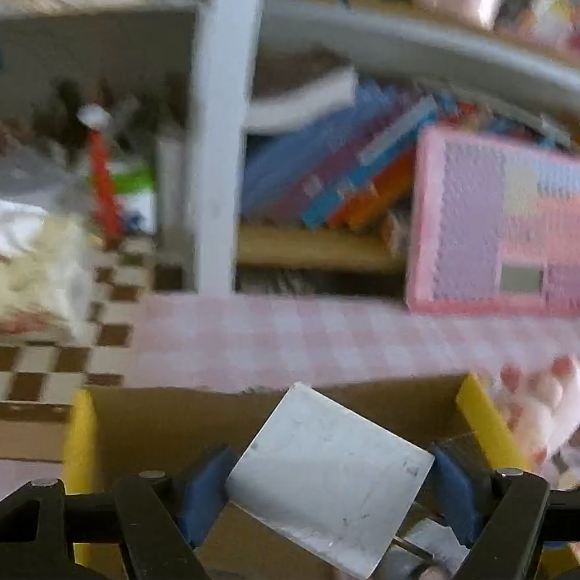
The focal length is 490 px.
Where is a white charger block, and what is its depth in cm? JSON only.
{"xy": [327, 479], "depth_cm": 12.5}
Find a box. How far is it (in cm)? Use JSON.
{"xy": [121, 430], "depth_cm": 26.2}
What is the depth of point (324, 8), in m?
0.48
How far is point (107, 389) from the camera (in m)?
0.25
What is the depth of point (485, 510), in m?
0.09
